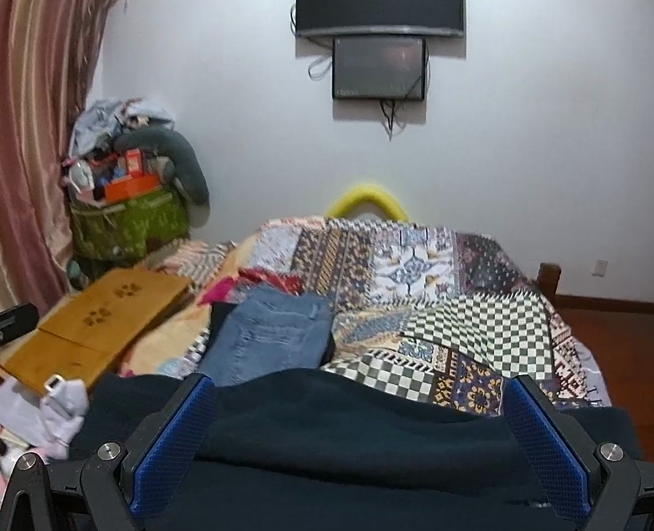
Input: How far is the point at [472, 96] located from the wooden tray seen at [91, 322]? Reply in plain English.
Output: ~5 feet
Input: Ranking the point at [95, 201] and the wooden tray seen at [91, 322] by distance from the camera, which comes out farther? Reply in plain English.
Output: The point at [95, 201] is deeper.
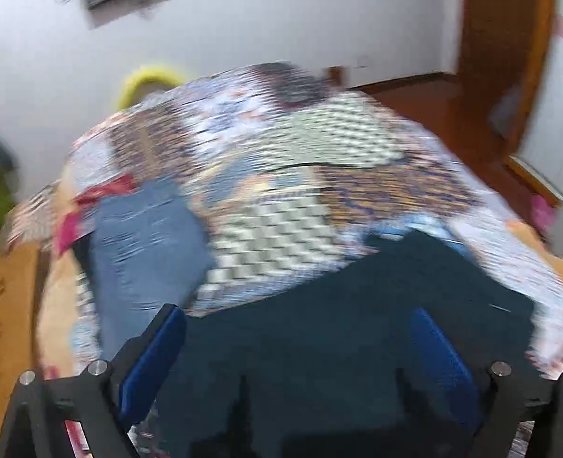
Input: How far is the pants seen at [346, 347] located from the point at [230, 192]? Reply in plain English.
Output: ~1 foot
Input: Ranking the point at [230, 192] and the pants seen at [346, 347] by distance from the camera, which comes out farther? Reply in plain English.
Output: The point at [230, 192] is deeper.
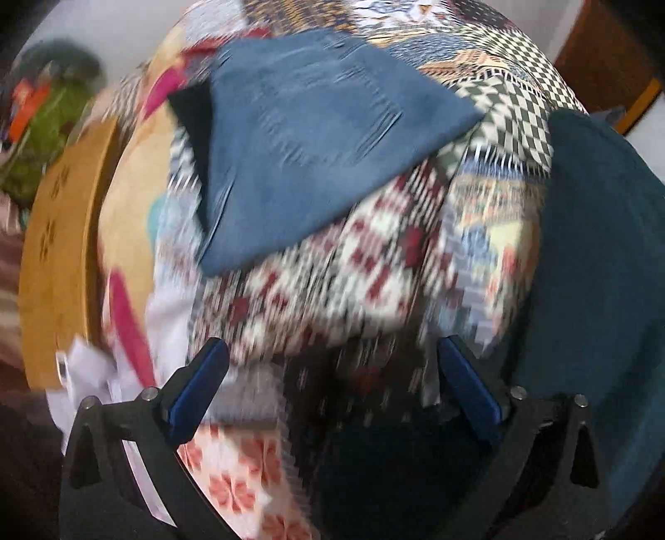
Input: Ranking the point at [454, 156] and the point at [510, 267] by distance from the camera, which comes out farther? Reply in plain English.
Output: The point at [454, 156] is deeper.
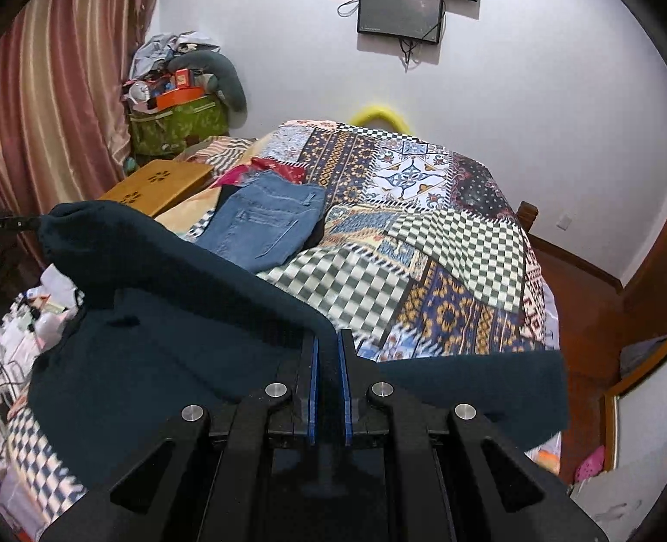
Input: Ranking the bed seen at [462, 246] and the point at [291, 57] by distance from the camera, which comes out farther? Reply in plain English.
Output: The point at [291, 57] is deeper.
